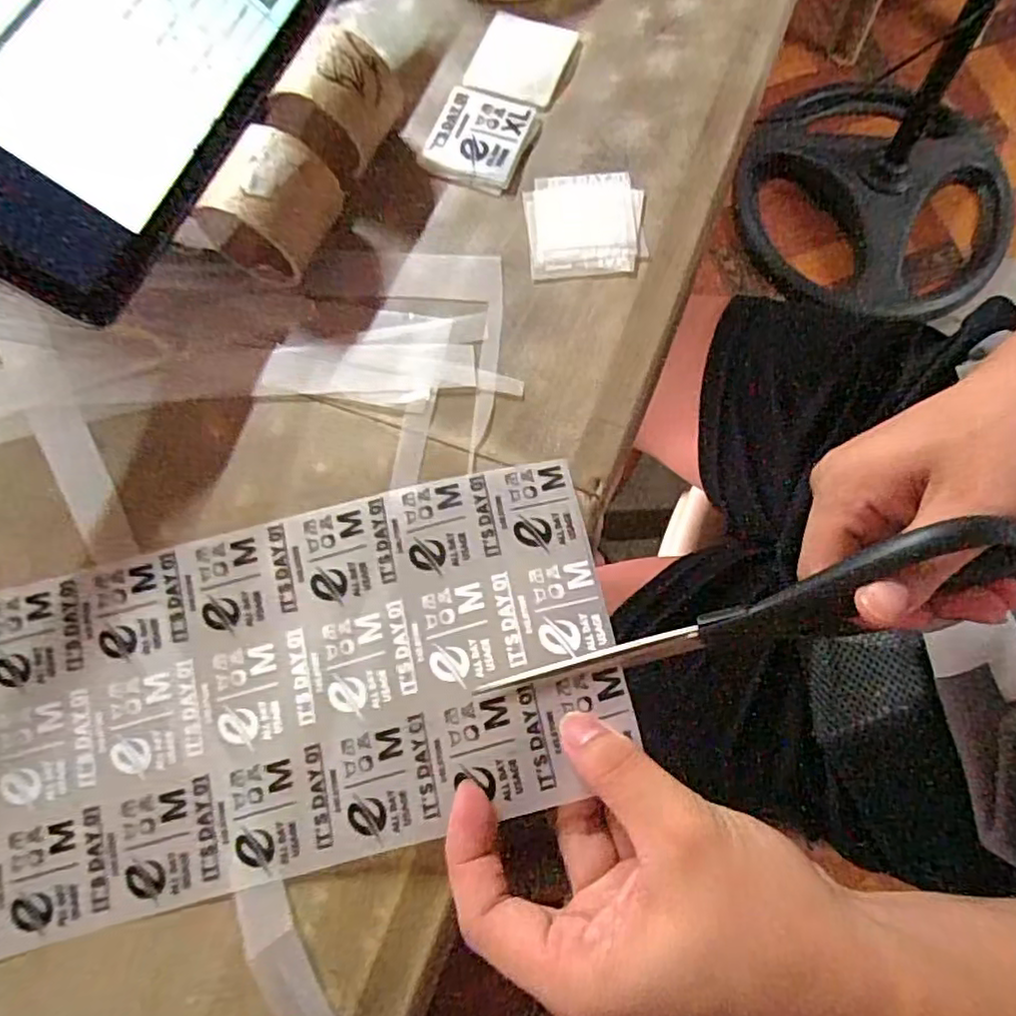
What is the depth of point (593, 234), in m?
0.301
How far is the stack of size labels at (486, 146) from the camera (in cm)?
31.4
